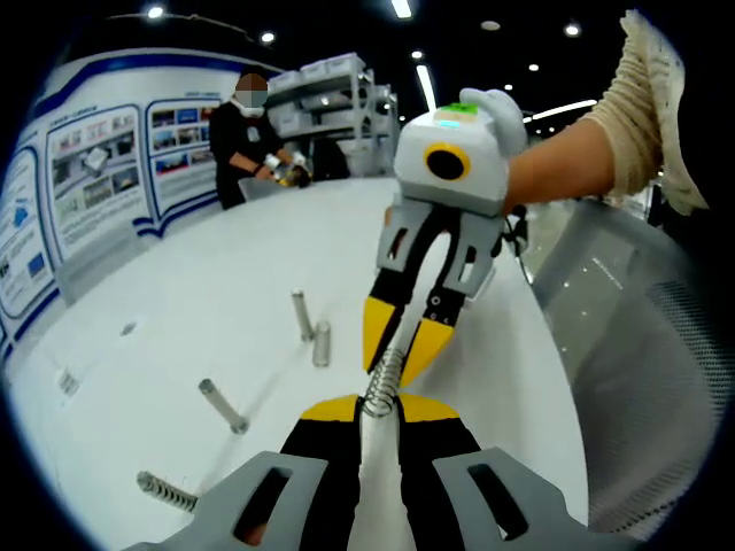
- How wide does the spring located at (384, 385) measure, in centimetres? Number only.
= 1.7
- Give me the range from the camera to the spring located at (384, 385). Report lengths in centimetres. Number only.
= 12.8
